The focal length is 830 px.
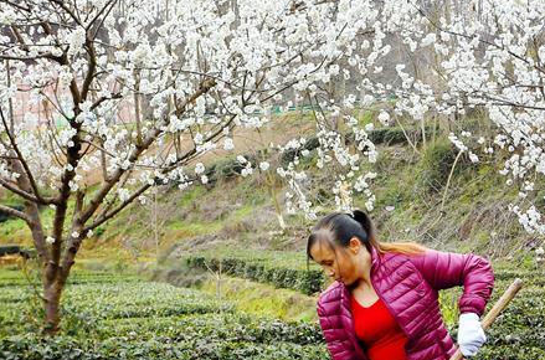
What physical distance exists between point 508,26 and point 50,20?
5.23m

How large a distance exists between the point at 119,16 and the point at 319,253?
5.74 meters

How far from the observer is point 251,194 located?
29.6 metres

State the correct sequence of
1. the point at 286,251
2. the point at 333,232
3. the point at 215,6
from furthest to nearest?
the point at 286,251
the point at 215,6
the point at 333,232

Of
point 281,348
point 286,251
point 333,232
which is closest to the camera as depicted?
point 333,232

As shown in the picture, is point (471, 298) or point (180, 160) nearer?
point (471, 298)

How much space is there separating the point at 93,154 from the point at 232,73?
2487 mm

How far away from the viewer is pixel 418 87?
321 inches

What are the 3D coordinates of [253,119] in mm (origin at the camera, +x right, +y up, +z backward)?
(-147, 484, -6693)

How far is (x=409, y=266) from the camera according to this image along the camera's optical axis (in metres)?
3.22

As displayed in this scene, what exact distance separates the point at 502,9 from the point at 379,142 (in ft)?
59.4

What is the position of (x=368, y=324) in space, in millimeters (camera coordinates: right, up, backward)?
(374, -566, -3205)

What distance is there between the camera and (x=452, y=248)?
1846cm

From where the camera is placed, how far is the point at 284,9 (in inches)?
266

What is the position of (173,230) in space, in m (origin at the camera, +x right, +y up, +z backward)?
(-3.69, -1.88, -31.06)

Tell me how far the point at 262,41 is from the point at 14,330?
6.67m

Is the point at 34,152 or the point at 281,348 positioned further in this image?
the point at 34,152

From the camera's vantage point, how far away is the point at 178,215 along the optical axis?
3196 centimetres

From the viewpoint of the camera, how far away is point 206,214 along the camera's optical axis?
102 feet

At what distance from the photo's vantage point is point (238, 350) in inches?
239

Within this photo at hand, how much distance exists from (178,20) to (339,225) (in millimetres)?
3797

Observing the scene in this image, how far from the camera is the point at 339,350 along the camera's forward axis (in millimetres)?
3290

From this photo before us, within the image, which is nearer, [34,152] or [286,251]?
[34,152]
